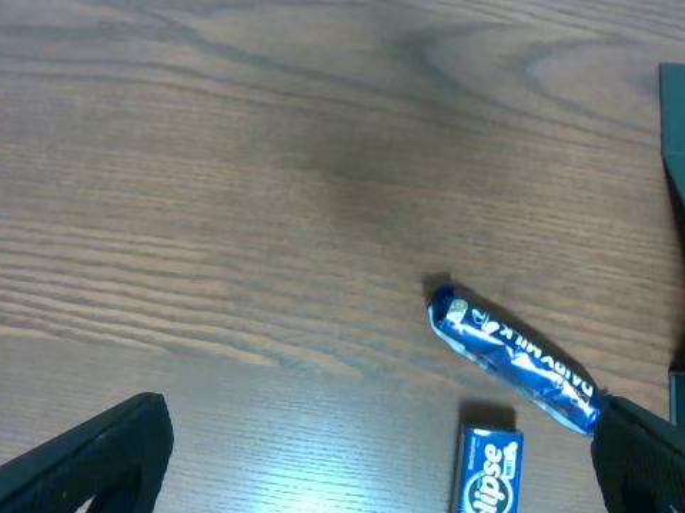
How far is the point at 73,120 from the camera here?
36.8 cm

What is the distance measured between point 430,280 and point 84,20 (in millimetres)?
340

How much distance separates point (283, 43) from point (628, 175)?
0.288 meters

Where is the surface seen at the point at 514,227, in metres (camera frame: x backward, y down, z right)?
(-0.336, -0.022, 0.128)

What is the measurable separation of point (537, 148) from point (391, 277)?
15.0cm

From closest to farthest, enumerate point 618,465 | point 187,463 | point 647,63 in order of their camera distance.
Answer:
point 618,465 → point 187,463 → point 647,63

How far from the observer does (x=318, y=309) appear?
334 millimetres

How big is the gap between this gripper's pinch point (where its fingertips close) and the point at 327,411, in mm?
240

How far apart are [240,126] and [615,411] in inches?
13.03

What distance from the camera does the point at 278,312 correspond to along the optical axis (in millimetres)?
336

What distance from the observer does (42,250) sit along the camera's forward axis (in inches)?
13.88

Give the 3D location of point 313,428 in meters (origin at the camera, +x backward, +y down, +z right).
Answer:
(-0.322, 0.119, -0.020)

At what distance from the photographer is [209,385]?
0.330 m

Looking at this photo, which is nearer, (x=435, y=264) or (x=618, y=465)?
(x=618, y=465)

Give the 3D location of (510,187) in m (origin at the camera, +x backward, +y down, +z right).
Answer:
(-0.341, -0.052, 0.127)

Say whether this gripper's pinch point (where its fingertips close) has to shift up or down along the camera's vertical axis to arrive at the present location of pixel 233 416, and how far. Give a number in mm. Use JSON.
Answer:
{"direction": "down", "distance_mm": 77}

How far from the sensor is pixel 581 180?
1.113ft

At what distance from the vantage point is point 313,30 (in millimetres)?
370

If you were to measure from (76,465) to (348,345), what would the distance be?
26.4 cm

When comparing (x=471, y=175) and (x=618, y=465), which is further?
(x=471, y=175)

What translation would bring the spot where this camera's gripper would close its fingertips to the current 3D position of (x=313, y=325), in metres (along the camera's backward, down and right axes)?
(-0.238, 0.015, -0.027)

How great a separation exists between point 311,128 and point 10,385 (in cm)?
28.0

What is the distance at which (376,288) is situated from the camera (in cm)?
33.5

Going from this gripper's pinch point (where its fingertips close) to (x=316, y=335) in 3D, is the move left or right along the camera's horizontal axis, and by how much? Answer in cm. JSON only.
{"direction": "left", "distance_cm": 2.5}

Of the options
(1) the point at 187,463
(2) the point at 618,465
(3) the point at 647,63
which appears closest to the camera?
(2) the point at 618,465

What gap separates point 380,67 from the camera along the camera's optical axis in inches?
14.25
